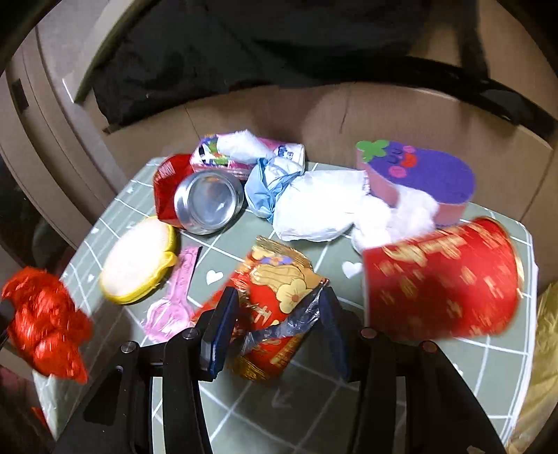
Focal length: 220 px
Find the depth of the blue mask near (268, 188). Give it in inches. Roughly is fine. 6
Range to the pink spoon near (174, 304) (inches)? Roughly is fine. 6
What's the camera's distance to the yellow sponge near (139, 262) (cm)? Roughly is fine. 17
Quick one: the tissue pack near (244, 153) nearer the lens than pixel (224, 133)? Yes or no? Yes
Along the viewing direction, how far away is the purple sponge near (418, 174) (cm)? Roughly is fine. 13
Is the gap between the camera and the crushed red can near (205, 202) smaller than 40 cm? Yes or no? Yes
